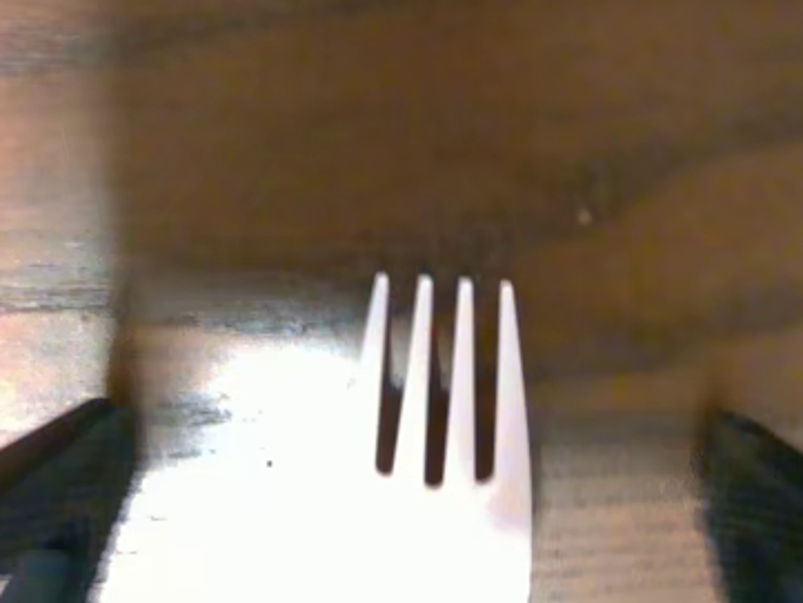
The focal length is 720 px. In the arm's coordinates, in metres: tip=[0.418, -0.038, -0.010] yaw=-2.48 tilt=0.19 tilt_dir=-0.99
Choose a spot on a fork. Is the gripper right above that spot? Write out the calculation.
Fork: at (441, 548)
Spot straight below the gripper: (410, 445)
Error right in the image ≈ 0.005 m
Error up in the image ≈ -0.016 m
Image right, in the arm's axes = (cos(yaw), sin(yaw)) = (cos(-2.48), sin(-2.48)) = (-0.789, -0.614)
Image up, in the arm's axes = (-sin(yaw), cos(yaw)) = (0.614, -0.789)
Move = error right × image right + error up × image up = 0.005 × (-0.789, -0.614) + (-0.016) × (0.614, -0.789) = (-0.014, 0.010) m
Goal = tip + move = (0.418, -0.038) + (-0.014, 0.010) = (0.404, -0.028) m
Length of the move = √((-0.014)² + 0.010²) = 0.017 m
Lined up (within 0.02 m)? 0.017 < 0.02, so yes
